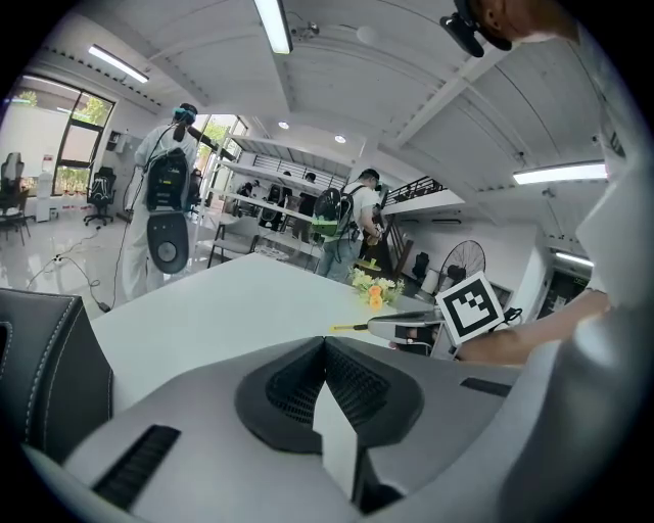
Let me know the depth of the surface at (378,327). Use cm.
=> ~23.0 cm
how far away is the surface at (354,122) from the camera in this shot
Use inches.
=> ~80.6 in
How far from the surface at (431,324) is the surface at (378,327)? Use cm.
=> ~8.4 cm
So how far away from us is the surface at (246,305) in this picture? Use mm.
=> ~299 mm
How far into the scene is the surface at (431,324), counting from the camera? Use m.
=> ~0.169 m
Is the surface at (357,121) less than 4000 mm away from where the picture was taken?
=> yes
